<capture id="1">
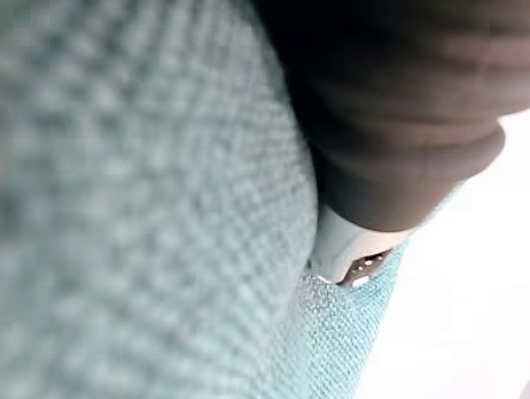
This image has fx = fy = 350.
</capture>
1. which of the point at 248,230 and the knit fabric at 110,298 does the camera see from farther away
The point at 248,230.
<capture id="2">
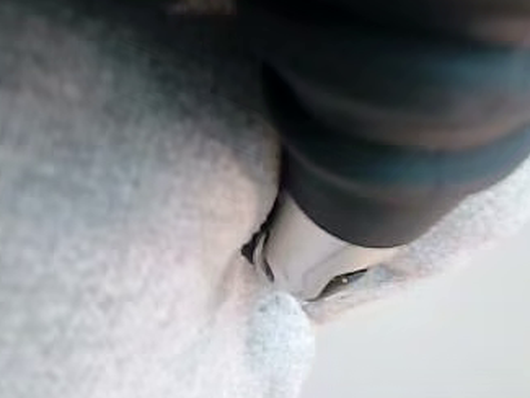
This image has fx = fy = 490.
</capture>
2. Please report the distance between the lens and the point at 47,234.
7.7 centimetres.
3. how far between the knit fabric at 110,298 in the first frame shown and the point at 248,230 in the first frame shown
3.2 centimetres.
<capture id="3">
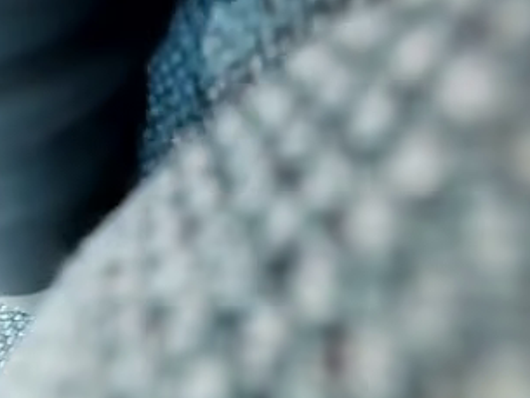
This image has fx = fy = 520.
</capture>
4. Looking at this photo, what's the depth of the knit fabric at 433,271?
6.4 centimetres.
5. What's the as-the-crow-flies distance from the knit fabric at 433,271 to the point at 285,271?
1.9 centimetres.
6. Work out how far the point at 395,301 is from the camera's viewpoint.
6.5 centimetres.
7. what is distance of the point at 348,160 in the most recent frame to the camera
7.2 centimetres.
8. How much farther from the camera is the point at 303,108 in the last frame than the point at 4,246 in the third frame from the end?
2.6 centimetres.
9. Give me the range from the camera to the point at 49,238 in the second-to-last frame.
7.7 centimetres.
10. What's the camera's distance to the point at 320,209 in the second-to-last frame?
8.1 centimetres.
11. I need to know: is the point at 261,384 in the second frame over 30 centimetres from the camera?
No.
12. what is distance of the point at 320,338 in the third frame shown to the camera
6.7 centimetres.
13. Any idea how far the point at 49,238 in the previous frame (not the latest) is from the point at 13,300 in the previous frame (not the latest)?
1.1 centimetres.
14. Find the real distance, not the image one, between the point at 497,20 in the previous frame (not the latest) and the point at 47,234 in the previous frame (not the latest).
6.8 centimetres.
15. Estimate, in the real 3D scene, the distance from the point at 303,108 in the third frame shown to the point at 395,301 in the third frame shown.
3.0 centimetres.
